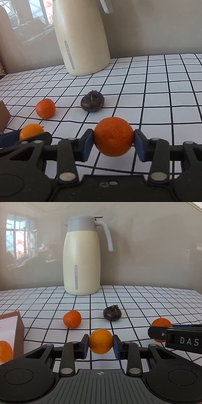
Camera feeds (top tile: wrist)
**Would the dark brown fruit seen at (92, 101) go between two walls 6 cm apart?**
yes

**The cream thermos jug seen at (80, 25) or the dark brown fruit seen at (92, 101), farther from camera?**
cream thermos jug

